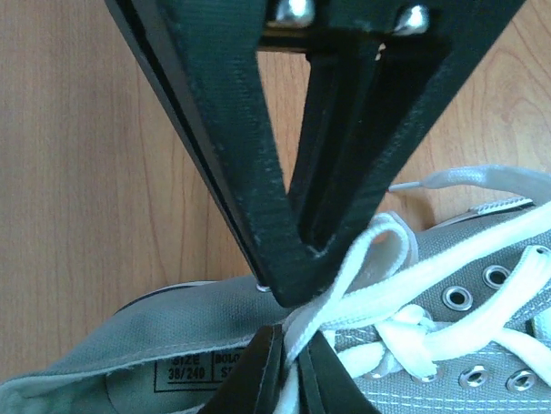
how far the sneaker at pixel 451,368 from gripper fingers
Answer in cm.
5.4
